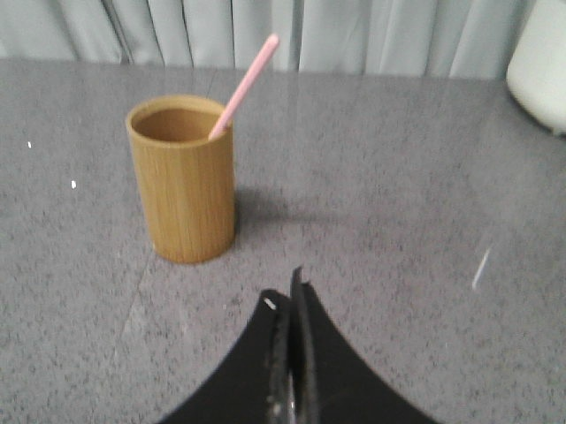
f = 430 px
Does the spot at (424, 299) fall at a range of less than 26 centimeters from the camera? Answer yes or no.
no
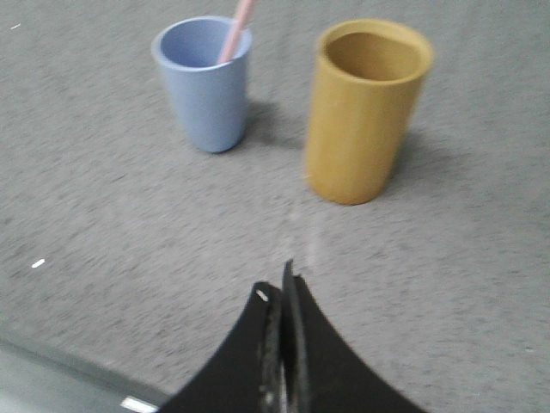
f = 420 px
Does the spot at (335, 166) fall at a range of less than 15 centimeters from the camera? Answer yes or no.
no
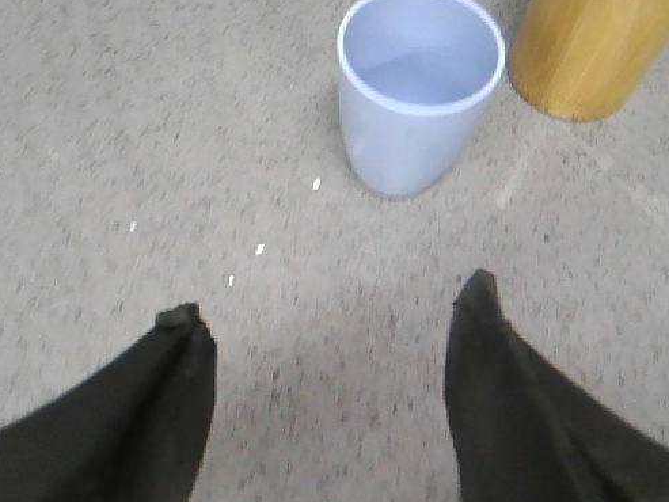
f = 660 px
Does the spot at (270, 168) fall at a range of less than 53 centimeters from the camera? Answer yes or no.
yes
